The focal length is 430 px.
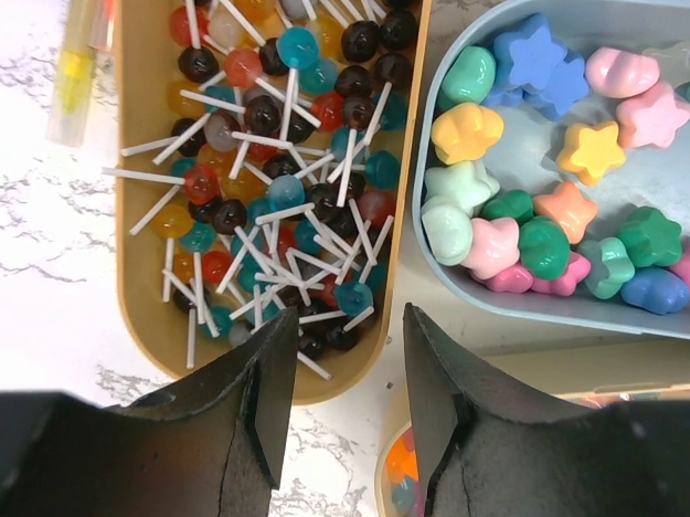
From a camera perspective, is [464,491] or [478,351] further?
[478,351]

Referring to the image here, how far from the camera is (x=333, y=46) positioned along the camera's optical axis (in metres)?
0.162

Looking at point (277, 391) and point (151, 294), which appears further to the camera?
point (151, 294)

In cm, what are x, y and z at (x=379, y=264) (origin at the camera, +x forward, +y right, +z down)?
(17.2, 1.4, 0.2)

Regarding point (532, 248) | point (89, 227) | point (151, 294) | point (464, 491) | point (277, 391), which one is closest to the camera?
point (464, 491)

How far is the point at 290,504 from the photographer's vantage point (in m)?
0.227

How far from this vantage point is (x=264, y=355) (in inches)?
3.85

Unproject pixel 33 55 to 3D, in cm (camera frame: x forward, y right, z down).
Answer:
(19.2, -13.7, -8.9)

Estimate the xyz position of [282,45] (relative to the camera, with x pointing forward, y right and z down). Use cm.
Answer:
(15.3, -2.2, -7.5)

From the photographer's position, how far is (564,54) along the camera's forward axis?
140 millimetres

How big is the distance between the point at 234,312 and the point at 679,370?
169mm

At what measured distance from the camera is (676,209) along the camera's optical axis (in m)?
0.167

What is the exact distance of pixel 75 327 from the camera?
21.9 cm

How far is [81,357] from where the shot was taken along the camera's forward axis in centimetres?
22.3

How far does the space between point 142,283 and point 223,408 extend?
0.404 feet

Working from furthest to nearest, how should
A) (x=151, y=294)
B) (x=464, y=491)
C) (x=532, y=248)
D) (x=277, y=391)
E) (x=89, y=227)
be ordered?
(x=89, y=227) > (x=151, y=294) > (x=532, y=248) > (x=277, y=391) > (x=464, y=491)

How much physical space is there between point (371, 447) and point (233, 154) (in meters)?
0.153

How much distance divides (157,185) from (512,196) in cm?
13.6

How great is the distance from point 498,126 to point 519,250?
45mm

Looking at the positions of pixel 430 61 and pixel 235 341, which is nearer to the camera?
pixel 430 61

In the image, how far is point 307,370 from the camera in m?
0.178

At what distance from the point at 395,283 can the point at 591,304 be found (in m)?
0.078

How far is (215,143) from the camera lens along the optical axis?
0.167m
